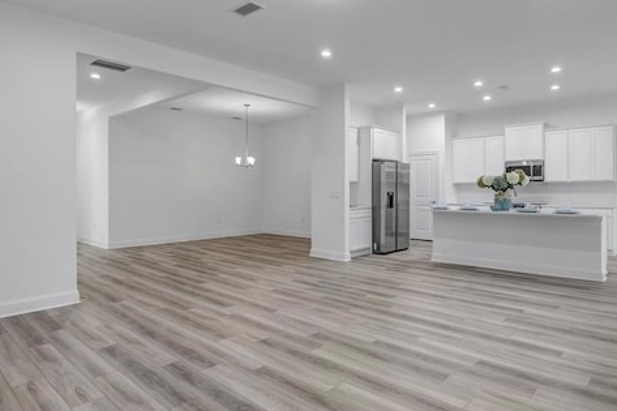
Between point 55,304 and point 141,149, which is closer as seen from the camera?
point 55,304

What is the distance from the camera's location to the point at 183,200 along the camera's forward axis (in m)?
9.78

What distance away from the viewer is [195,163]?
9974 mm

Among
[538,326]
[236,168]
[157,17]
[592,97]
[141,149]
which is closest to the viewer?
[538,326]

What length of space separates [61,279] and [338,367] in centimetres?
336

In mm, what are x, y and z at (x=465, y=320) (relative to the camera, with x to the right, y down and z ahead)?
(1493, 1087, 3580)

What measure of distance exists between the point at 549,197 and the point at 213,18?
7.44 m

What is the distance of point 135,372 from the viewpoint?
278 centimetres

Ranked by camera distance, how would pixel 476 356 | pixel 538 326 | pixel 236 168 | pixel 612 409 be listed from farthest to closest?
pixel 236 168
pixel 538 326
pixel 476 356
pixel 612 409

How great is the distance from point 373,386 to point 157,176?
26.6 ft

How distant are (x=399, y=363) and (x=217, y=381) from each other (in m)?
1.25

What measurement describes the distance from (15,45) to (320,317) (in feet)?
13.6

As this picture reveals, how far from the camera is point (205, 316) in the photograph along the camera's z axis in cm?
394

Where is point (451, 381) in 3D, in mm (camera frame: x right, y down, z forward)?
(936, 1139, 2464)

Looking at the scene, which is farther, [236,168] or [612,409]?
[236,168]

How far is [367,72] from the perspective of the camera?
6.16 metres

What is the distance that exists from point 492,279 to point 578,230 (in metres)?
1.37

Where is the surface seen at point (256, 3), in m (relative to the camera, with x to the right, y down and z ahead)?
(-0.52, -2.07, 3.96)

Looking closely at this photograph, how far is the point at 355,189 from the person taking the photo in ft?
25.6

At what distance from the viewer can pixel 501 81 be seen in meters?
6.51

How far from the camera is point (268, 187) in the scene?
11.3 meters

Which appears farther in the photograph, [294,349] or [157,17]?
[157,17]

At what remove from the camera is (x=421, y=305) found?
4078 mm
